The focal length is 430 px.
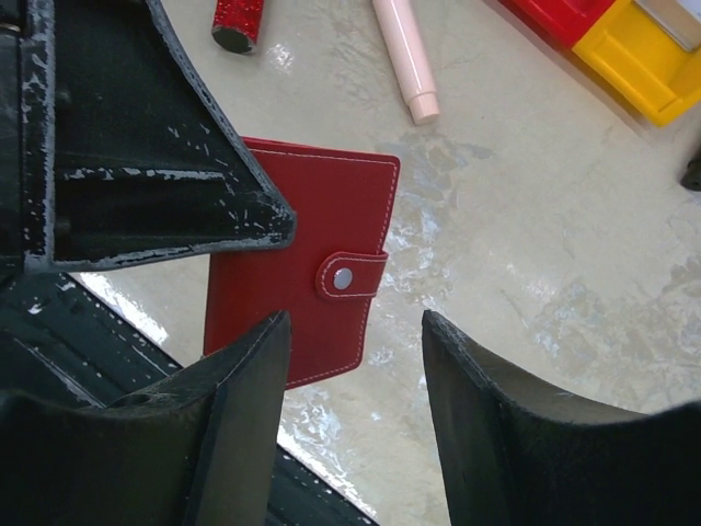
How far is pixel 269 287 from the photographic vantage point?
0.535 ft

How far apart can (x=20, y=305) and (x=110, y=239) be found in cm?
32.7

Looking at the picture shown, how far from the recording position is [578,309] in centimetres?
41.8

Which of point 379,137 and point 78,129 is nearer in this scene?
point 78,129

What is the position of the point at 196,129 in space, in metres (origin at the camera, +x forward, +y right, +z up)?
(0.120, -0.045, 0.039)

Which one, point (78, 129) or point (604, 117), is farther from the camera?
point (604, 117)

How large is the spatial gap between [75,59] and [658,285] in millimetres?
501

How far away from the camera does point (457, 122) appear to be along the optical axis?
419 mm

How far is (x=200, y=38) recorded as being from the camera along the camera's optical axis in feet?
1.30

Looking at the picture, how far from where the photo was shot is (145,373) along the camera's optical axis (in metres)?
0.36

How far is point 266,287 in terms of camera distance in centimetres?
16.2

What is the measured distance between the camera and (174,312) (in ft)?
1.22

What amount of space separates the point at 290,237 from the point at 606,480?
126 millimetres

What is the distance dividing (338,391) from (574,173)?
315mm

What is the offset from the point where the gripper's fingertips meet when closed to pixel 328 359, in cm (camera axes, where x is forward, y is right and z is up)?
(4.5, -1.3, -2.3)

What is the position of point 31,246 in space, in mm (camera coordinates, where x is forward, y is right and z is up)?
(93, -71, 5)

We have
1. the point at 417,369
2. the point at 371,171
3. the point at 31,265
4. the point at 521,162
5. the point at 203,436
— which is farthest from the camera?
the point at 521,162

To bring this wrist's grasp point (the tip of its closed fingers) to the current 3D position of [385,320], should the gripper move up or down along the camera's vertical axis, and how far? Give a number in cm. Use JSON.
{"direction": "down", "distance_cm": 2.8}

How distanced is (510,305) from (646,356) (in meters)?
0.15

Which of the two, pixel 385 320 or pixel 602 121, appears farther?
pixel 602 121

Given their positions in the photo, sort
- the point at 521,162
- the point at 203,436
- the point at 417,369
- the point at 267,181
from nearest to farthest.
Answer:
the point at 203,436
the point at 267,181
the point at 417,369
the point at 521,162

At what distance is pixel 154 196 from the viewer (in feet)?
0.39

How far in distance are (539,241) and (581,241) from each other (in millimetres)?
44

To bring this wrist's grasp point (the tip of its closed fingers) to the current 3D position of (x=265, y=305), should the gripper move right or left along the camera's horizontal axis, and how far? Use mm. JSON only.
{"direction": "left", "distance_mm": 34}

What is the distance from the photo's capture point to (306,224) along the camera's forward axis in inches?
6.42

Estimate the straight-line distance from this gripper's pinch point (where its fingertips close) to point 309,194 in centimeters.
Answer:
5.0

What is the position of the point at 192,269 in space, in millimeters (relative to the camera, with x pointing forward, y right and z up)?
(377, -147, 1)
